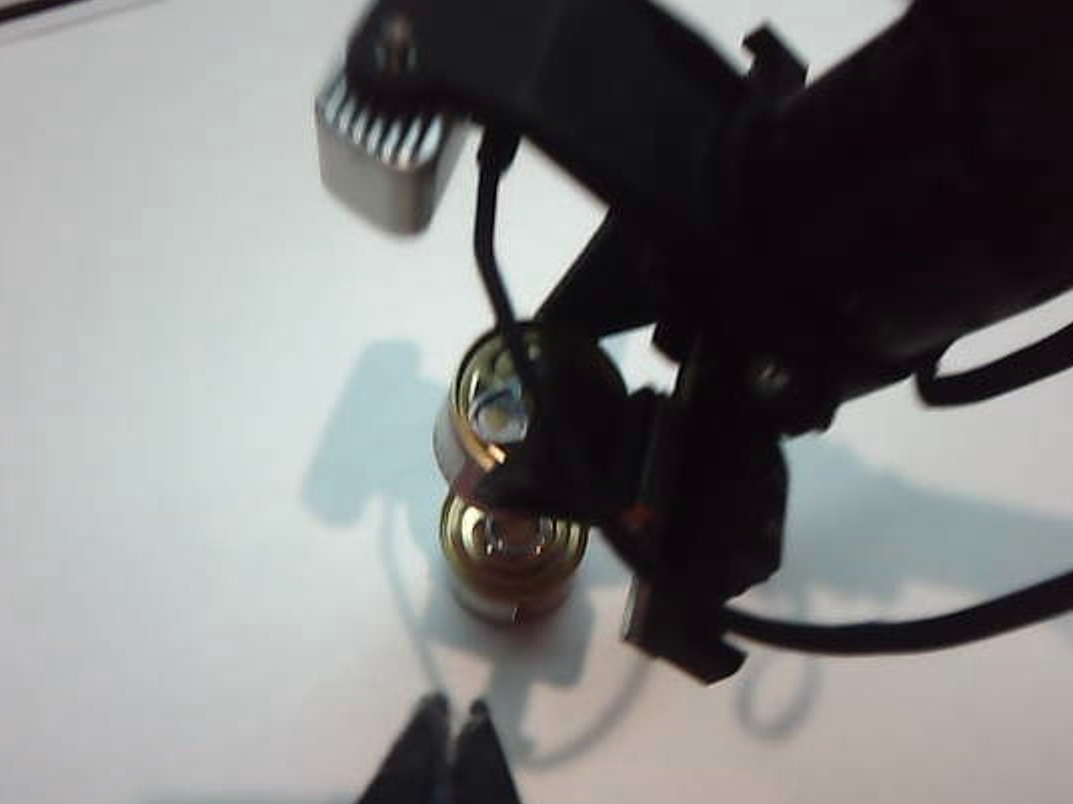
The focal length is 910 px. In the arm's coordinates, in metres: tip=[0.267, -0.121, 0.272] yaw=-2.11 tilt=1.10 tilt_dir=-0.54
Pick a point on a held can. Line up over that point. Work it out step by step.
Held can: pixel (495, 397)
Spot straight below the gripper: below the image
Gap right in the image ≈ -0.005 m
Gap up in the image ≈ 0.117 m
Image right, in the arm's axes = (cos(yaw), sin(yaw)) = (cos(-2.11), sin(-2.11)) = (-0.513, -0.858)
Image up, in the arm's axes = (-sin(yaw), cos(yaw)) = (0.858, -0.513)
Move = gap right × image right + gap up × image up = -0.005 × (-0.513, -0.858) + 0.117 × (0.858, -0.513) = (0.103, -0.056) m
Goal = tip + move = (0.267, -0.121) + (0.103, -0.056) = (0.370, -0.177) m
Length of the move = √(0.103² + (-0.056)²) = 0.117 m
Lined up before moving (within 0.02 m)? 0.117 ≥ 0.02, so no
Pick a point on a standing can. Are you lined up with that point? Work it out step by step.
Standing can: pixel (511, 559)
Spot straight below the gripper: below the image
Gap right in the image ≈ 0.001 m
Gap up in the image ≈ 0.094 m
Image right, in the arm's axes = (cos(yaw), sin(yaw)) = (cos(-2.11), sin(-2.11)) = (-0.513, -0.858)
Image up, in the arm's axes = (-sin(yaw), cos(yaw)) = (0.858, -0.513)
Move = gap right × image right + gap up × image up = 0.001 × (-0.513, -0.858) + 0.094 × (0.858, -0.513) = (0.080, -0.049) m
Goal = tip + move = (0.267, -0.121) + (0.080, -0.049) = (0.347, -0.170) m
Length of the move = √(0.080² + (-0.049)²) = 0.094 m
Lined up (within 0.02 m)? 0.094 ≥ 0.02, so no
